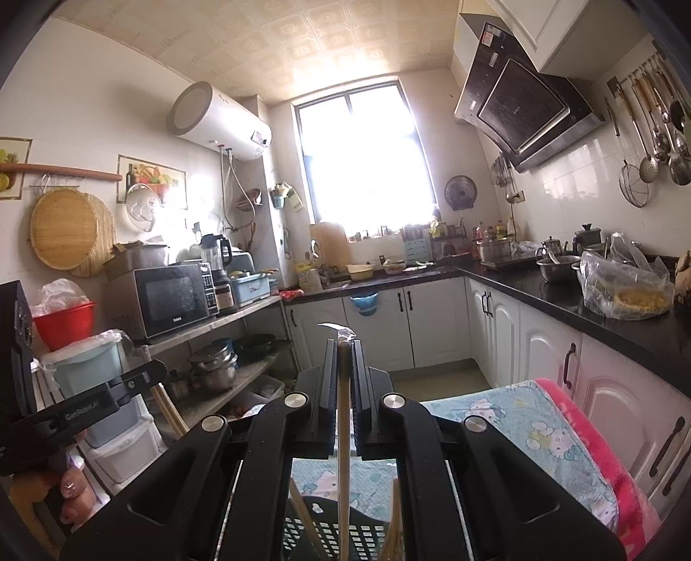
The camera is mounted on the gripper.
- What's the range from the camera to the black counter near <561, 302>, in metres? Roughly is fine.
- Roughly 0.51 metres.
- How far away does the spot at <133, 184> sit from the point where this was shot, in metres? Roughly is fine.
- That's 1.05 metres.
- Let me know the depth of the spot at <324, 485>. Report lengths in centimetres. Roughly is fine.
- Somewhere near 37 centimetres.
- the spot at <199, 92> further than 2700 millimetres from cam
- No
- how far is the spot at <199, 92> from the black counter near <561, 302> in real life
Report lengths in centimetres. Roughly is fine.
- ~210 centimetres
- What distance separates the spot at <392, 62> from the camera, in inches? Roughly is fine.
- About 71 inches.
